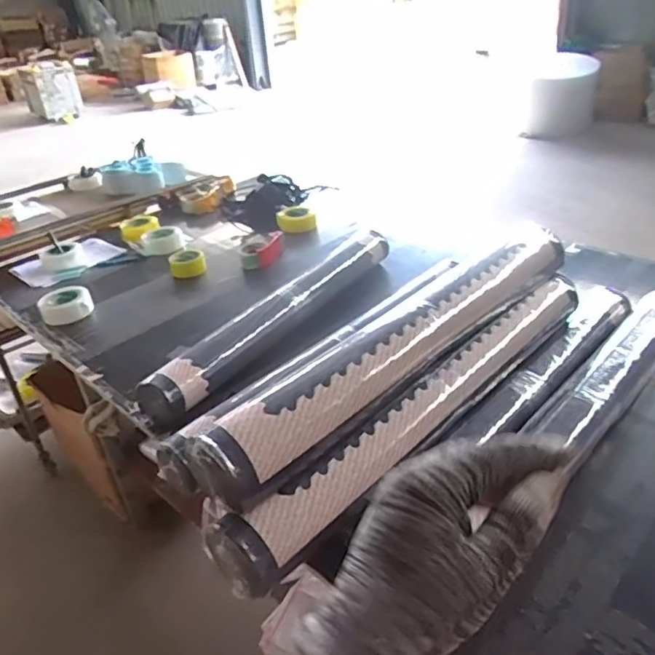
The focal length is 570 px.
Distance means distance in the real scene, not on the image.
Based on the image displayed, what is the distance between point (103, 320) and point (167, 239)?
47.7 cm

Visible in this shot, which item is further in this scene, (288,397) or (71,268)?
(71,268)

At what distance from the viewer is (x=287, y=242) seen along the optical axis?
1848 millimetres

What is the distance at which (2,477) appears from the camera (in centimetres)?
235.8

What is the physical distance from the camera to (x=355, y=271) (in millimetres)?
1529

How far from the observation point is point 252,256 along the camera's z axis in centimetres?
170.9

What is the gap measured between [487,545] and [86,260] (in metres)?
1.865

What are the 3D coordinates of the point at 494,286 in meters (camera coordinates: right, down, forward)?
(0.281, -0.069, 0.964)

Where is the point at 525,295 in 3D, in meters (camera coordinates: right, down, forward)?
(0.360, -0.057, 1.040)

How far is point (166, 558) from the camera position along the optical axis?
1823mm

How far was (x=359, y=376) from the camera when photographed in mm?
775

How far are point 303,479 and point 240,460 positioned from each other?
8.9 centimetres

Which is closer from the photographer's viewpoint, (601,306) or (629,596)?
(629,596)

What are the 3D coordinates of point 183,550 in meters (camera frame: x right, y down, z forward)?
(-0.452, 0.699, 1.796)

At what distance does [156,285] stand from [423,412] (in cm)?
108.5

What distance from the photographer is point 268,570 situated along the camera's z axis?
0.652 meters

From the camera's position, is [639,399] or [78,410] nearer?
[639,399]

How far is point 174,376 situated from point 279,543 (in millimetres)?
503

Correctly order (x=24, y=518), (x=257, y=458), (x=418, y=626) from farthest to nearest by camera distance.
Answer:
(x=24, y=518)
(x=257, y=458)
(x=418, y=626)

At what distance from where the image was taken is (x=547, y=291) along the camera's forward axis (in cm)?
106.1

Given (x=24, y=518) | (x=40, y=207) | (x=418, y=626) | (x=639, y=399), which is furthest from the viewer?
(x=40, y=207)

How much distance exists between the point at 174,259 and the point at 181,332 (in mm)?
369

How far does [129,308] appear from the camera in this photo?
1582mm
